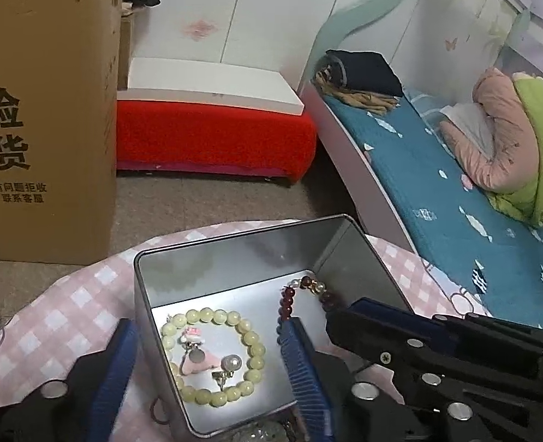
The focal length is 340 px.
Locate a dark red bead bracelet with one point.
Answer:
(284, 298)

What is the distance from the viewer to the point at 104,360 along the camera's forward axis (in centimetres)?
8.2

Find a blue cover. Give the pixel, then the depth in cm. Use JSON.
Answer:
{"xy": [455, 214], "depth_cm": 103.0}

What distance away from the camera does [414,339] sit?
125 mm

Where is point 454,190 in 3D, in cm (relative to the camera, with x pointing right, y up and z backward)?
(69.9, 12.0, -114.1)

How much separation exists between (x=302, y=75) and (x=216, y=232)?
55.24 inches

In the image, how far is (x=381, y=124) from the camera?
127.7cm

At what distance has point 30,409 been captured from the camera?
5.4 centimetres

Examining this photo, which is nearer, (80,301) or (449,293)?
(80,301)

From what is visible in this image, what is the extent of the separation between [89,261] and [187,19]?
39.21 inches

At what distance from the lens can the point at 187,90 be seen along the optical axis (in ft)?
3.52

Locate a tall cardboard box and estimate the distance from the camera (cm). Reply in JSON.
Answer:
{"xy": [19, 121], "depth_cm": 55.7}

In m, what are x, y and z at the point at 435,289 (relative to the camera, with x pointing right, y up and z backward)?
(0.170, -0.066, -0.312)

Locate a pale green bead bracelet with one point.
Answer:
(255, 344)

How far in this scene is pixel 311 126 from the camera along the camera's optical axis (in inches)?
49.81

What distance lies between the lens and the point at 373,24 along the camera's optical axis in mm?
1321

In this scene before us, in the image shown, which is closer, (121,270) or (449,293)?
(121,270)

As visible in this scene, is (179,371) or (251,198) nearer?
(179,371)

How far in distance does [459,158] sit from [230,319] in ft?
4.79

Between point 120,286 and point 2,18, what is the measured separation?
0.58m

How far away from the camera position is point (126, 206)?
116.2 cm

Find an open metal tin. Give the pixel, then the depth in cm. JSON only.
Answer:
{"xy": [226, 251], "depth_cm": 19.6}

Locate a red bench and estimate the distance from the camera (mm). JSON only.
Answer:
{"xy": [210, 137], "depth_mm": 1181}
